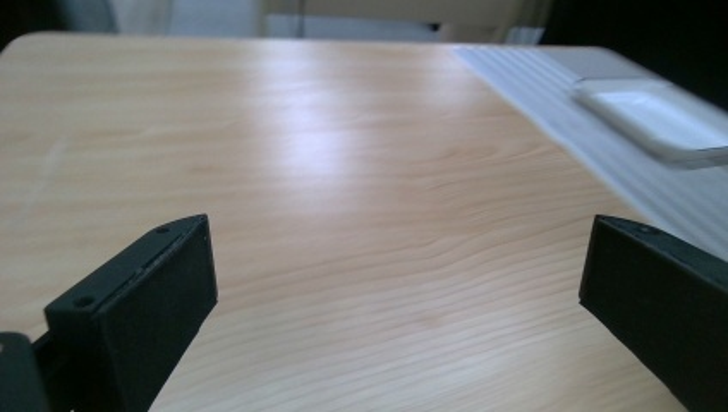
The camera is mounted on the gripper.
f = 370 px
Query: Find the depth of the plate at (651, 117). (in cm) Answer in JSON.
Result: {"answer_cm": 44.3}
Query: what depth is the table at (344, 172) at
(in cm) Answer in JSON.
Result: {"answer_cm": 28.3}
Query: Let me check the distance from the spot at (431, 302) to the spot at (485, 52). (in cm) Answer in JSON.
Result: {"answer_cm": 44.7}
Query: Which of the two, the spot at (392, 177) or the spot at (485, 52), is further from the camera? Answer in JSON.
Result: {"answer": "spot at (485, 52)"}
